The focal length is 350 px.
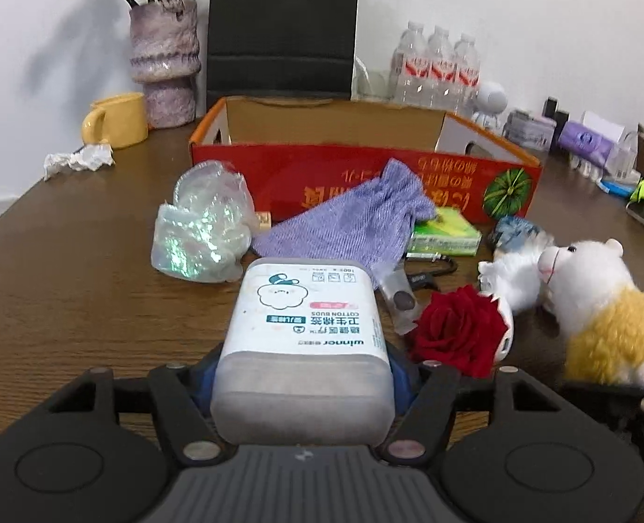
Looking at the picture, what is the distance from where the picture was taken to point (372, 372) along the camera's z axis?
11.3 cm

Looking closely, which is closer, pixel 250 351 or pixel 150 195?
pixel 250 351

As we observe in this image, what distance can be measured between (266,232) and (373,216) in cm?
8.2

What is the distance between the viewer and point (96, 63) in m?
0.541

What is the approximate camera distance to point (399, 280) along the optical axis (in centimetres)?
22.4

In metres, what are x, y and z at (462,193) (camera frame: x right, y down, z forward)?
(0.129, -0.062, 0.300)

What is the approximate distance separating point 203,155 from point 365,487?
247 millimetres

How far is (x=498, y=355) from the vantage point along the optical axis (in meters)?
0.163

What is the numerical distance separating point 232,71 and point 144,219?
1.215 feet

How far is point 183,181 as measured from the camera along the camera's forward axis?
200 millimetres

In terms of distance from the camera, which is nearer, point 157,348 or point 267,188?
point 157,348

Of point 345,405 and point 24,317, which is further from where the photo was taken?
point 24,317

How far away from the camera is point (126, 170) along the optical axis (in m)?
0.392

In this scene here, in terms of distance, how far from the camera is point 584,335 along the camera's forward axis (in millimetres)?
132

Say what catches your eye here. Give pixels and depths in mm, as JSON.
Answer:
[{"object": "purple cloth pouch", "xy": [353, 225], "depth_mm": 268}, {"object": "vase", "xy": [164, 65], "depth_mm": 484}, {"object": "red cardboard box", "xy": [353, 168], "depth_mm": 271}, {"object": "yellow mug", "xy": [117, 120], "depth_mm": 443}, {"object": "shiny crumpled bag", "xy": [199, 234], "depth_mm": 193}, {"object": "black paper bag", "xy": [280, 22], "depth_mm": 489}]

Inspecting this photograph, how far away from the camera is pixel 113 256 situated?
0.792ft

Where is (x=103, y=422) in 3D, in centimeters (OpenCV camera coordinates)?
(-4.6, 3.5, 5.9)

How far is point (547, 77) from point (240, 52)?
76.3 cm
